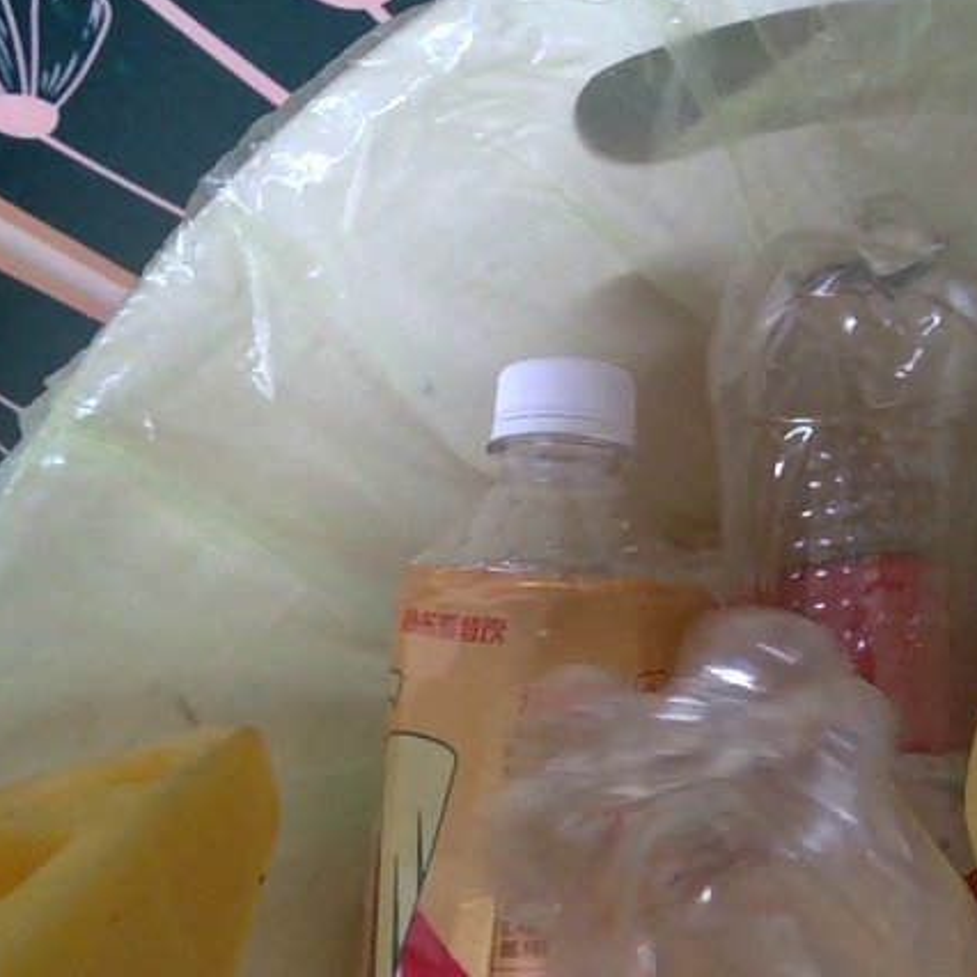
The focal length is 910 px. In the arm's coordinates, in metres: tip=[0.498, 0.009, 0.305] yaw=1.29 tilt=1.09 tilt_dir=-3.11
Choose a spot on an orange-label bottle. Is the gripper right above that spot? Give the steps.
Orange-label bottle: pixel (533, 588)
Going straight down, the gripper lands at: (800, 827)
Error right in the picture ≈ -0.040 m
Error up in the picture ≈ 0.042 m
Picture right, in the arm's axes = (cos(yaw), sin(yaw)) = (cos(1.29), sin(1.29)) = (0.277, 0.961)
Picture up, in the arm's axes = (-sin(yaw), cos(yaw)) = (-0.961, 0.277)
Move = error right · picture right + error up · picture up = -0.040 · (0.277, 0.961) + 0.042 · (-0.961, 0.277) = (-0.051, -0.027) m
New position = tip + move = (0.498, 0.009) + (-0.051, -0.027) = (0.447, -0.018) m
Length of the move = √((-0.051)² + (-0.027)²) = 0.058 m
Lined up (within 0.02 m)? 0.058 ≥ 0.02, so no
